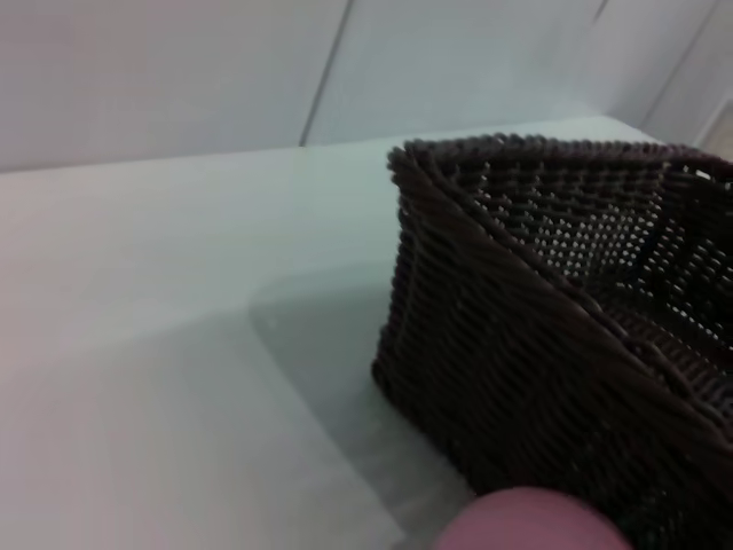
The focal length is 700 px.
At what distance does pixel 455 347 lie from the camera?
1.004ft

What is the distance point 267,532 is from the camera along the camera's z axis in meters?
0.29

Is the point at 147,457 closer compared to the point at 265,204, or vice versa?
the point at 147,457

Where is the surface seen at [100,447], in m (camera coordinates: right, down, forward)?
(-0.108, 0.071, 0.295)

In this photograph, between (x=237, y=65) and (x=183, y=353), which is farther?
(x=237, y=65)

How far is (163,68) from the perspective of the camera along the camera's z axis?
1.387ft

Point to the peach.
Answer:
[533,526]

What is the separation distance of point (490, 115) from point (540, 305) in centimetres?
47.6

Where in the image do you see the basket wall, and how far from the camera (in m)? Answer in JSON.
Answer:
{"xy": [538, 345], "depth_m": 0.270}

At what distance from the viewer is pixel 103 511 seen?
10.86 inches

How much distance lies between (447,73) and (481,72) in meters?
0.05

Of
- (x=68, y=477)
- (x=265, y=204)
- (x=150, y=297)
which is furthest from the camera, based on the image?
(x=265, y=204)

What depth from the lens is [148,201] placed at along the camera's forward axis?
0.44m

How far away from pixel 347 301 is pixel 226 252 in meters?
0.08

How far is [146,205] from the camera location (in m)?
0.43

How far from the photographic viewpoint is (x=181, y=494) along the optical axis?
0.29m

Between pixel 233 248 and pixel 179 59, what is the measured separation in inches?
4.69

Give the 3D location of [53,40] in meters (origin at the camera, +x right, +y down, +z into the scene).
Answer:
(-0.160, -0.125, 0.369)

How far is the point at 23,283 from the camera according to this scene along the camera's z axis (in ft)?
1.14
